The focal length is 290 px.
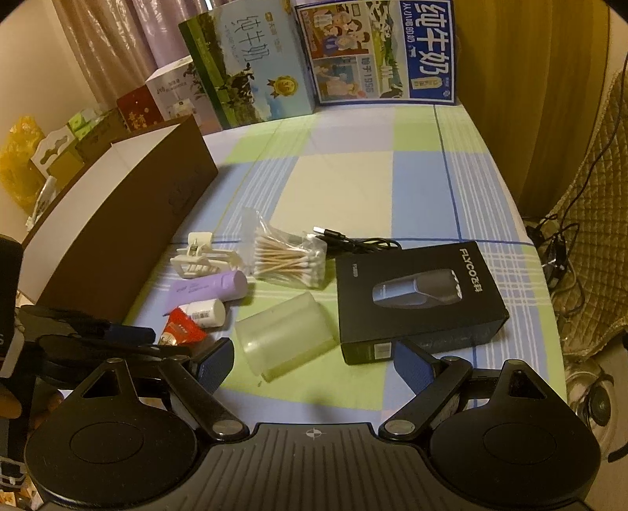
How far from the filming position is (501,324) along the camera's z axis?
0.620ft

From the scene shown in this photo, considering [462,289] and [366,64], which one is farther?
[366,64]

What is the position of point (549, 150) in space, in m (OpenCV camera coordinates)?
(0.639, -0.328, 0.551)

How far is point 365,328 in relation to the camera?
202mm

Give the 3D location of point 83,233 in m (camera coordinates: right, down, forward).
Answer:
(-0.248, -0.042, 0.242)

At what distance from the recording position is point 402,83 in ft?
1.480

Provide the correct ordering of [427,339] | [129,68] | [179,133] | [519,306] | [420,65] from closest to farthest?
[427,339]
[519,306]
[179,133]
[420,65]
[129,68]

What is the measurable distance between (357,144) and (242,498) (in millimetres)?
457

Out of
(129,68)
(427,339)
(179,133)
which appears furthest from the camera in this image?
(129,68)

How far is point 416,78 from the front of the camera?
434 millimetres

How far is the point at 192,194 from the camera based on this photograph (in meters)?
0.409

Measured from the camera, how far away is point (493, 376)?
77 mm

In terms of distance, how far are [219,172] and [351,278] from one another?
34.3cm

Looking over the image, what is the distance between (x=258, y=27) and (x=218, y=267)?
0.422 meters

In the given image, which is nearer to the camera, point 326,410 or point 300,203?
point 326,410

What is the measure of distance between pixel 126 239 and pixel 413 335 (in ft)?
1.078

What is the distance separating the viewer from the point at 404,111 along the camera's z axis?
468 mm

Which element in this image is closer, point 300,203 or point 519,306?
point 519,306

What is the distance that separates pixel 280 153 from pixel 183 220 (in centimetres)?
18.8

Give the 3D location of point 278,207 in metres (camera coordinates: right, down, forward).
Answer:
(-0.044, -0.082, 0.369)

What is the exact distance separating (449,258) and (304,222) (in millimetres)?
178

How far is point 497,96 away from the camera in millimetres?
488

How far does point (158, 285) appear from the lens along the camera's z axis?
0.336 meters
